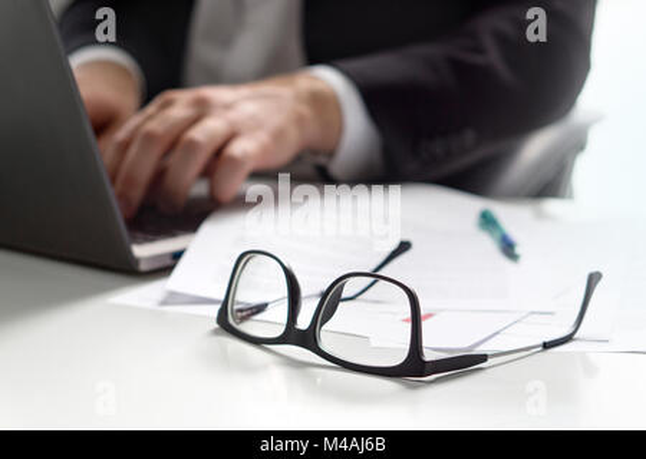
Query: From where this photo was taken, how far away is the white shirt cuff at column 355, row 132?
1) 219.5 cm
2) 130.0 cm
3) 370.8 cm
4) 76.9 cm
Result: 4)
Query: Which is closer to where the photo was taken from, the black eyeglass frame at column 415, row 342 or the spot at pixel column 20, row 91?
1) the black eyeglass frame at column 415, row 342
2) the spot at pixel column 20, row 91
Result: 1)
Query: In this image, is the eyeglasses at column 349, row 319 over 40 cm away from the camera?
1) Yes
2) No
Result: 1)
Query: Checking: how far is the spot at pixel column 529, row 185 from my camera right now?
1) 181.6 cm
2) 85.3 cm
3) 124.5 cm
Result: 2)
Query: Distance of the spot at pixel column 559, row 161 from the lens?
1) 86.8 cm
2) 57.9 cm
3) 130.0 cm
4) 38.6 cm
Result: 1)
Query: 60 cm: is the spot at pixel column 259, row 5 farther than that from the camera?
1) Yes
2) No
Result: 1)
